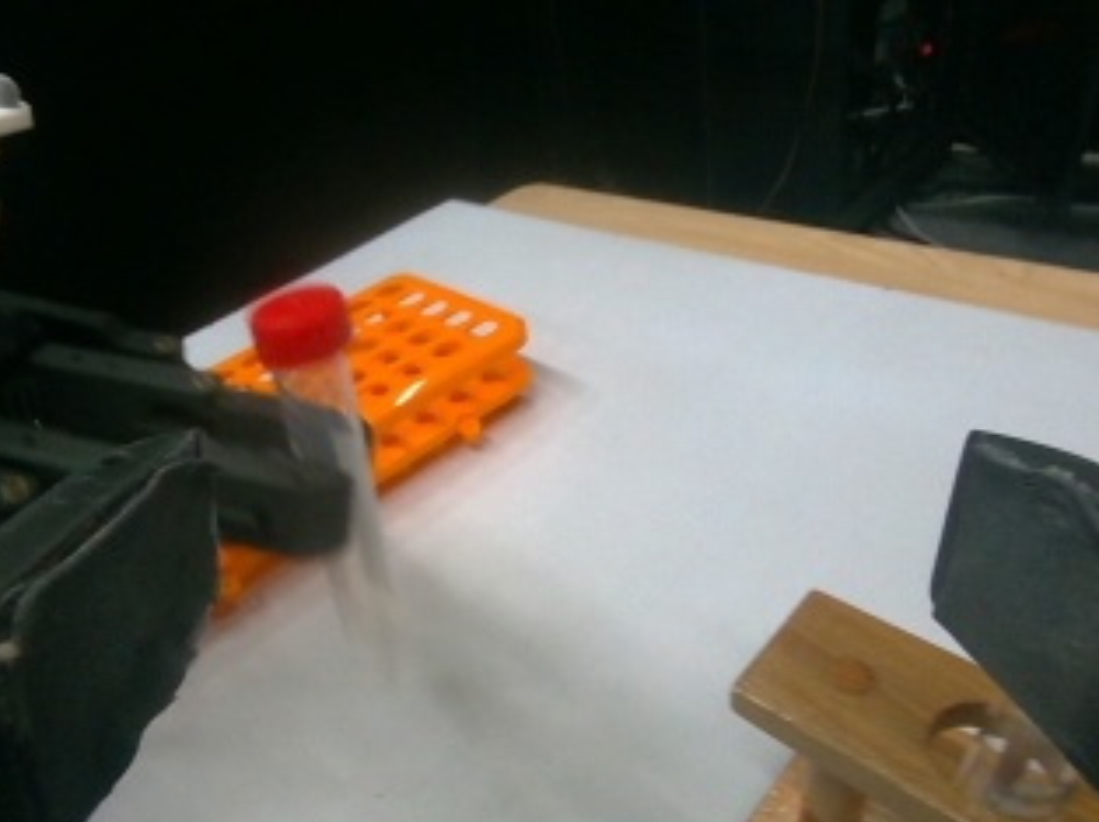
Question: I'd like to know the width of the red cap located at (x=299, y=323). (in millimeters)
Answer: Approximately 19mm

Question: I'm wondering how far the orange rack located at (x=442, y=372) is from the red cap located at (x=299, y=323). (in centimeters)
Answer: Approximately 21.1cm

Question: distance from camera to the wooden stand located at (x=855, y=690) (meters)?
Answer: Approximately 0.155m

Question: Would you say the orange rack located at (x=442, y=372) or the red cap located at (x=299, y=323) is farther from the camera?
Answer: The orange rack

